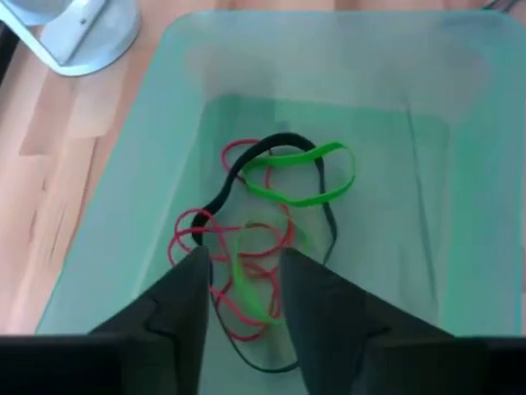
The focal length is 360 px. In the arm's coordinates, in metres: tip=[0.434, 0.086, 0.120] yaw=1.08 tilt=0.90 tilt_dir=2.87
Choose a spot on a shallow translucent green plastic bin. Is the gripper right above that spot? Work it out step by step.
Shallow translucent green plastic bin: pixel (398, 82)
Going straight down, the gripper lands at: (280, 325)
Gap right in the image ≈ 0.087 m
Gap up in the image ≈ 0.130 m
Image right, in the arm's axes = (cos(yaw), sin(yaw)) = (cos(1.08), sin(1.08)) = (0.471, 0.882)
Image up, in the arm's axes = (-sin(yaw), cos(yaw)) = (-0.882, 0.471)
Move = gap right × image right + gap up × image up = 0.087 × (0.471, 0.882) + 0.130 × (-0.882, 0.471) = (-0.074, 0.138) m
New position = tip + move = (0.434, 0.086) + (-0.074, 0.138) = (0.360, 0.224) m
Length of the move = √((-0.074)² + 0.138²) = 0.157 m
Lined up (within 0.02 m)? 0.157 ≥ 0.02, so no
